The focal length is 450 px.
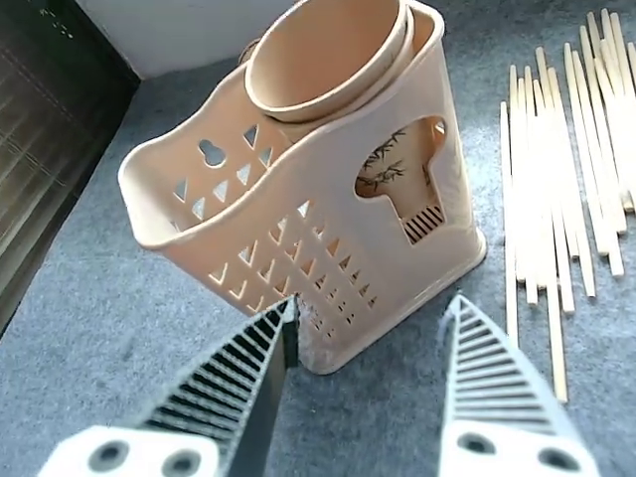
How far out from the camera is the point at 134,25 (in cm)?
59.0

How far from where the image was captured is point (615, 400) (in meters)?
0.222

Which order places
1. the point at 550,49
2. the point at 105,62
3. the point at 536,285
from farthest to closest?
the point at 105,62 → the point at 550,49 → the point at 536,285

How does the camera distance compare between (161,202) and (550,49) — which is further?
(550,49)

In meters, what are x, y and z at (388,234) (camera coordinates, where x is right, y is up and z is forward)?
(0.036, 0.002, 0.231)

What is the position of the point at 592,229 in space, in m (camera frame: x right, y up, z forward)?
(0.163, 0.005, 0.268)

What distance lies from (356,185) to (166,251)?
0.297 feet

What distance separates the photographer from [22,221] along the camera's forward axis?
51.3 centimetres

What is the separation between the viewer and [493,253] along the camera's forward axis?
0.284 metres

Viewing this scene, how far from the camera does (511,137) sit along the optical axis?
31.9 centimetres

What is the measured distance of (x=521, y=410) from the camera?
0.085 metres

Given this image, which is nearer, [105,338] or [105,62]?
[105,338]

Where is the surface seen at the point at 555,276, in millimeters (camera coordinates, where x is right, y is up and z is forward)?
(137, -23, 261)

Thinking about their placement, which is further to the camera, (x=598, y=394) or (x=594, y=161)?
(x=594, y=161)

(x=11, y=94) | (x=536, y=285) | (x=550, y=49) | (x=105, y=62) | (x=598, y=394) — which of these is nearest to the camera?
(x=598, y=394)

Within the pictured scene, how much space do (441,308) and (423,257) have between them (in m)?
0.040

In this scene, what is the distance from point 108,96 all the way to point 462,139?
50.1cm

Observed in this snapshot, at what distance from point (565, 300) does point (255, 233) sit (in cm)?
18.1

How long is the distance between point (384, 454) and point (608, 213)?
19.2 centimetres

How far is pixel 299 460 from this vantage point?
267mm

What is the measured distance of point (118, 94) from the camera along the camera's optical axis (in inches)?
24.95

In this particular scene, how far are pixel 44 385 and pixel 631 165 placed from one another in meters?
0.473

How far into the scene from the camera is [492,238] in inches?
11.39
